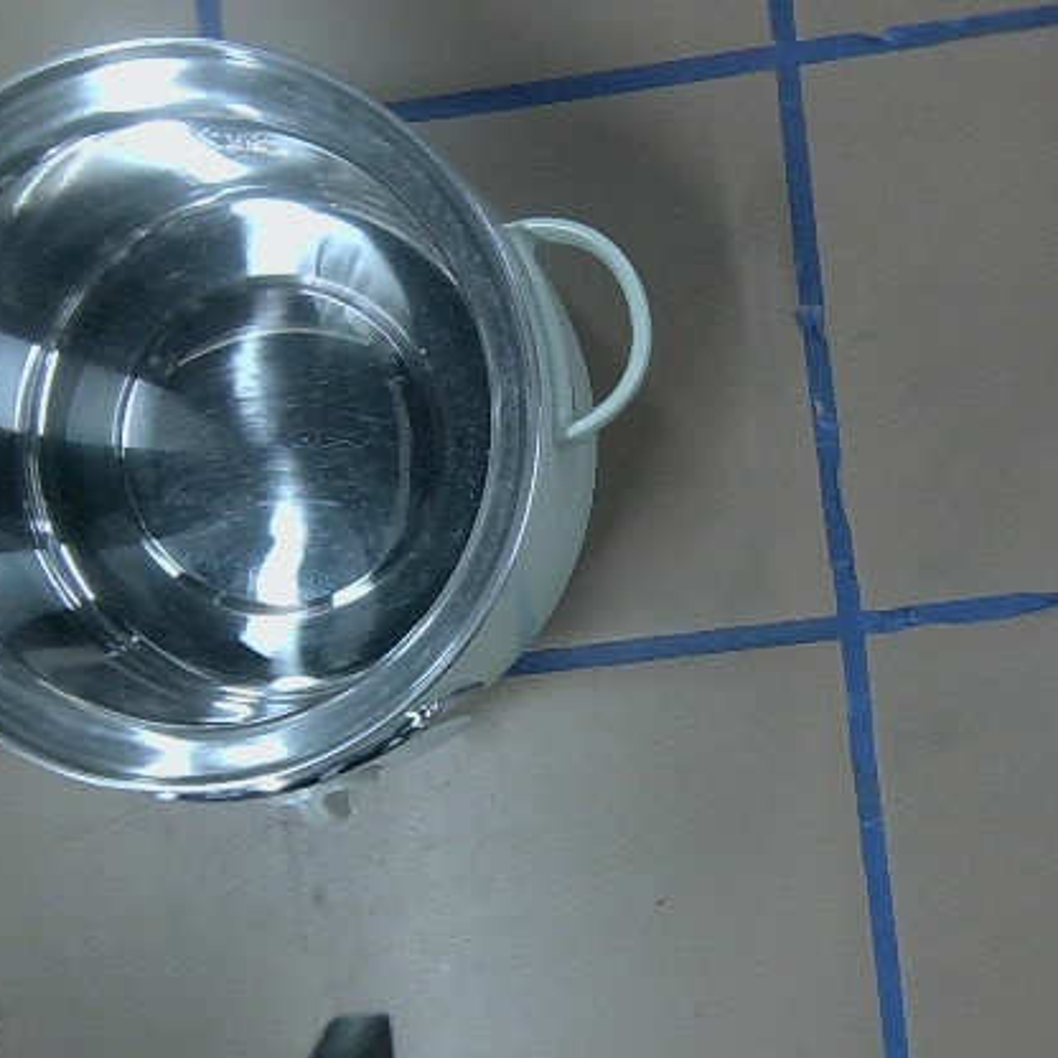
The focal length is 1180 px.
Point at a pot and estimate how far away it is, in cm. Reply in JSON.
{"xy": [222, 418], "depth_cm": 47.3}
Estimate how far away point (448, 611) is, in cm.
38.3
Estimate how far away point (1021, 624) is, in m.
0.492
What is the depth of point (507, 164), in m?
0.496
